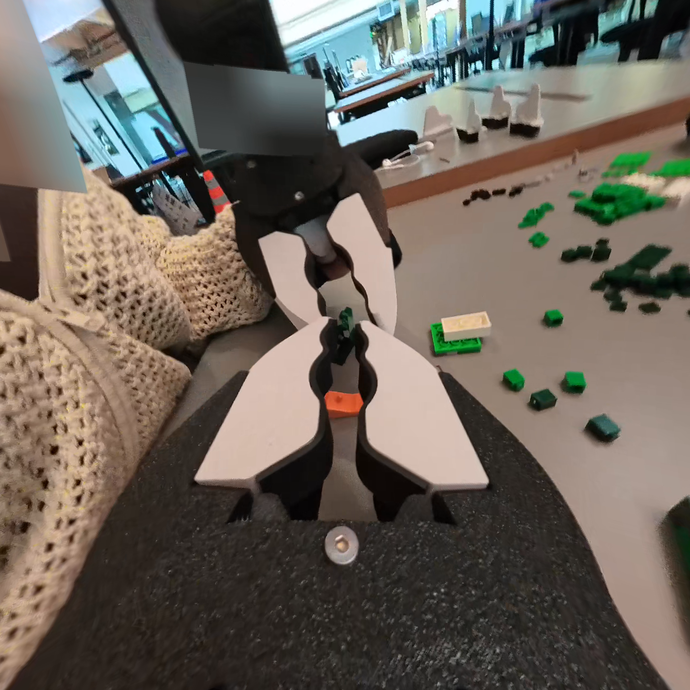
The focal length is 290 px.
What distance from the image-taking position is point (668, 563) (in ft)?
0.367

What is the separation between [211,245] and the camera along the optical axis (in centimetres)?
27.0

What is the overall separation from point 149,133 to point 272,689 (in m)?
6.161

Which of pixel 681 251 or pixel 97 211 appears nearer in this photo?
pixel 97 211

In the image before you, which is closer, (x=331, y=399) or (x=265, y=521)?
(x=265, y=521)

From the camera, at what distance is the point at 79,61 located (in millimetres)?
4412

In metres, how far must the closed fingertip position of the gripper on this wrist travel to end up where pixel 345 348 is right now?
0.012

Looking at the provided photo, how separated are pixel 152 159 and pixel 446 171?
555.9 cm

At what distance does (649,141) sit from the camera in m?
0.377

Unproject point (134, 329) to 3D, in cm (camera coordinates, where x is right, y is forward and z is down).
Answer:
(-14.7, 20.3, -1.1)

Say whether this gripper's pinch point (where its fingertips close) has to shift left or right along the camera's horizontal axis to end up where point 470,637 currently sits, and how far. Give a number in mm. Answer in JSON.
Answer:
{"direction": "right", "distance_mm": 17}

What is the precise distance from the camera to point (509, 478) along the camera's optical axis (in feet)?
0.210

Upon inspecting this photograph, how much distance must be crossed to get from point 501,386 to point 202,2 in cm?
22.8

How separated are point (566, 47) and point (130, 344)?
4.401 meters

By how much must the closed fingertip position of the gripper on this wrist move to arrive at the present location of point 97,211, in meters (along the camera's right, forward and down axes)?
(-0.168, 0.053, -0.081)

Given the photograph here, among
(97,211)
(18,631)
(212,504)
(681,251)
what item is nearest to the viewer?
(212,504)

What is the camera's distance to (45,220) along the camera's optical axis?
160mm

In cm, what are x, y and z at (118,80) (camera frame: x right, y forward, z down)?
(-361.6, 462.7, -422.5)

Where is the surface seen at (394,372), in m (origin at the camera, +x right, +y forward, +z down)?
(0.016, 0.094, 0.009)

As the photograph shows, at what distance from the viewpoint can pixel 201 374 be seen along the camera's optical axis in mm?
285

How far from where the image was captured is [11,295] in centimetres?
13.3

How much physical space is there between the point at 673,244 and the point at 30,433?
438mm

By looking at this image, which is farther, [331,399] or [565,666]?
[331,399]

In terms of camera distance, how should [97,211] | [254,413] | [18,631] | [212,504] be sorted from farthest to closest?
[97,211]
[18,631]
[254,413]
[212,504]

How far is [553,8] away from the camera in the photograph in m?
2.390

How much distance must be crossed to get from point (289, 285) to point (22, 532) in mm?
180

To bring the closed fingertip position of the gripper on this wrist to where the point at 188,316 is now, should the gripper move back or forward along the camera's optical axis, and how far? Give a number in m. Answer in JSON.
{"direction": "forward", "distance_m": 0.132}
